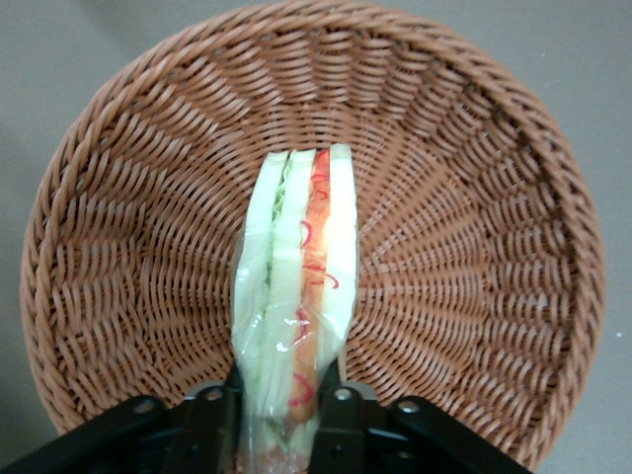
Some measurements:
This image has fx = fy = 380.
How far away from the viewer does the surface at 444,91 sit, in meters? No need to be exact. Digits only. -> 0.20
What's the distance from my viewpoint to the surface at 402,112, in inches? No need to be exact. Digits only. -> 9
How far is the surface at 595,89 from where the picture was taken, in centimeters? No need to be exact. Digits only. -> 24
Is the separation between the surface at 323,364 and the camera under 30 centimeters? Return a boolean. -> True
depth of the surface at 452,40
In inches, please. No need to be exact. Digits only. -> 7
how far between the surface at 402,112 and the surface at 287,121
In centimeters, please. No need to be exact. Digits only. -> 7
